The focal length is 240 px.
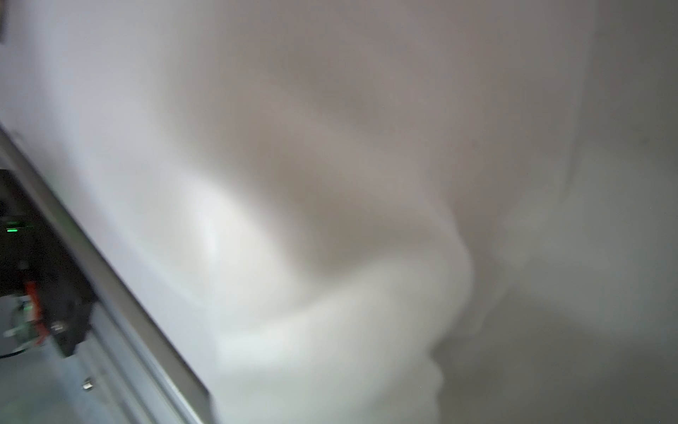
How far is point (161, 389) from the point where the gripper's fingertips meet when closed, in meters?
0.15

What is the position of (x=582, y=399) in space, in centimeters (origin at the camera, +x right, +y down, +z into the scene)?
(7.4, 5.4, 7.2)

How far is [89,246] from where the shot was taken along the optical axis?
0.19 metres

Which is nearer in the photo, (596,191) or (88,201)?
(596,191)

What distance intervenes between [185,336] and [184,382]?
33 millimetres

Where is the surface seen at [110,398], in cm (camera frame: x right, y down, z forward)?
(-18.6, 14.3, 19.3)

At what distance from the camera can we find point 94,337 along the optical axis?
0.636ft

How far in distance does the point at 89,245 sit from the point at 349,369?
0.723 feet

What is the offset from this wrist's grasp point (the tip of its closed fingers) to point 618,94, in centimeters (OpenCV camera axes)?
(7.5, -8.0, -3.1)

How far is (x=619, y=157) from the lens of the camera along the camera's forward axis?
0.213 ft

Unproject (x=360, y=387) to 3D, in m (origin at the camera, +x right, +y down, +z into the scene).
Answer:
(0.006, 0.046, 0.066)

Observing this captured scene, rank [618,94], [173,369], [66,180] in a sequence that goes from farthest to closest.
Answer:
[66,180] > [173,369] > [618,94]

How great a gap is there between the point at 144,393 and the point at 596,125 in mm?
277

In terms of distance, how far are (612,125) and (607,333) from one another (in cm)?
5.5

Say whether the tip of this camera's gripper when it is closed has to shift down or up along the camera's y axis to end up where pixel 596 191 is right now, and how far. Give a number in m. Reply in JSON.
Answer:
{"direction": "up", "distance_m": 0.056}

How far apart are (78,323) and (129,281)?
0.08 m

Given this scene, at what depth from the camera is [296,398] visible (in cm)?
11.8

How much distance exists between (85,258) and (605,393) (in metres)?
0.30

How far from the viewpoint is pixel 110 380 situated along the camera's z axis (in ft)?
0.62

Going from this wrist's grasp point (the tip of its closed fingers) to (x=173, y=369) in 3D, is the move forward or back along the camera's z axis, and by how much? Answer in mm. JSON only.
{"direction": "forward", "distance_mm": 60}

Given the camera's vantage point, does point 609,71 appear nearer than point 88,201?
Yes

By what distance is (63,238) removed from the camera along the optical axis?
19.5cm

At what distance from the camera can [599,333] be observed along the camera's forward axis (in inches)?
2.72

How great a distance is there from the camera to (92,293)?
0.611 feet

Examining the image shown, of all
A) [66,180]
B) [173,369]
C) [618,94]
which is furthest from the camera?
[66,180]

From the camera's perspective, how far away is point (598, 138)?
0.07 meters
